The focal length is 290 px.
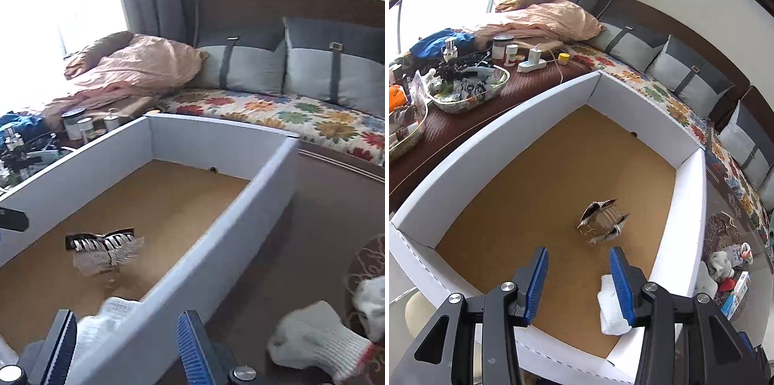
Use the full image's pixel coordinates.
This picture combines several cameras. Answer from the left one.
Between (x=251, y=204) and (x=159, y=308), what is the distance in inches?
5.91

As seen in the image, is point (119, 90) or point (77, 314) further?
point (119, 90)

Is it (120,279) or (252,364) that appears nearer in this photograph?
(252,364)

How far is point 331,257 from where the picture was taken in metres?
0.358

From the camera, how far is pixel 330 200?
18.35 inches

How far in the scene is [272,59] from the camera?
1340 mm

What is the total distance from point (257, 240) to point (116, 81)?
1.087 metres

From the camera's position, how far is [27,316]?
0.959 ft

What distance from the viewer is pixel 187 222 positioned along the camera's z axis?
0.434 meters

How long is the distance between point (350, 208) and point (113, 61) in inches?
50.60

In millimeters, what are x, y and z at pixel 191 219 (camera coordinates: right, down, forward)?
(-2, 41, 438)

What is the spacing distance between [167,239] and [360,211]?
0.328 meters

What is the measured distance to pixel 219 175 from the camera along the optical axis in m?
0.545

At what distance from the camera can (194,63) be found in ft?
4.783

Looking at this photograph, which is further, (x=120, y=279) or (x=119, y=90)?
(x=119, y=90)

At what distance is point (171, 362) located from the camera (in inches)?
9.61

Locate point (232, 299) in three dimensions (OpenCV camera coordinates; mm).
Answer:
(49, 118, 314)
